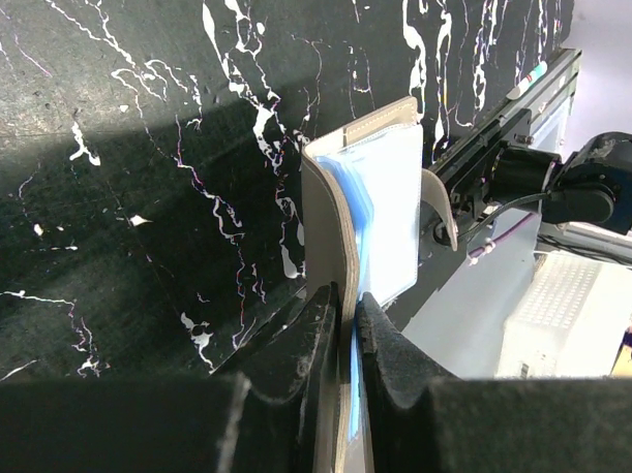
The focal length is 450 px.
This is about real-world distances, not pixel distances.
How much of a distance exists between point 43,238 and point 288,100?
0.402ft

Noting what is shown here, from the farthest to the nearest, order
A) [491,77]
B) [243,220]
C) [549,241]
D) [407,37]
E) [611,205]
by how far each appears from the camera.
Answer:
[549,241]
[491,77]
[611,205]
[407,37]
[243,220]

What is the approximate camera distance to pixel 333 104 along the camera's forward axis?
25.0 cm

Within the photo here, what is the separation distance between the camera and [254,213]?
228 millimetres

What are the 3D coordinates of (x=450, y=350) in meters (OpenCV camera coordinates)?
(0.168, 0.142, 0.542)

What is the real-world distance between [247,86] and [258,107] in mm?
11

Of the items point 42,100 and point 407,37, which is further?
point 407,37

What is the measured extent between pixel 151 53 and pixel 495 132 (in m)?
0.364

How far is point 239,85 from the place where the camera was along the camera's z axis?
0.200 metres

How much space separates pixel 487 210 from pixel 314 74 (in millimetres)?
298

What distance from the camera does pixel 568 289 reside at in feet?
2.395

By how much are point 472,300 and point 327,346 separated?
19.28 inches

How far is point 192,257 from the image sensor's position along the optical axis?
0.682 feet

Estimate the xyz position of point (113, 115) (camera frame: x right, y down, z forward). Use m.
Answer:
(-0.071, -0.043, 0.164)

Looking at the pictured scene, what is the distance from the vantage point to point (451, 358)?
551mm

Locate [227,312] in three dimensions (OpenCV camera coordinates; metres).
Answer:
(-0.045, 0.039, 0.234)

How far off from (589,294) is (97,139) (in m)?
0.765

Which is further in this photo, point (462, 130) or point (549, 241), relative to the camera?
point (549, 241)

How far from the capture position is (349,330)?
12.9 centimetres

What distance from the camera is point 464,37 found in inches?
13.48

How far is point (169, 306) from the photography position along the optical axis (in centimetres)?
20.6

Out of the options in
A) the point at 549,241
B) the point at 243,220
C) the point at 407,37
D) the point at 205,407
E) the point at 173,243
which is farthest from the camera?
the point at 549,241

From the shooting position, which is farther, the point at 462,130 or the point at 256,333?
the point at 462,130
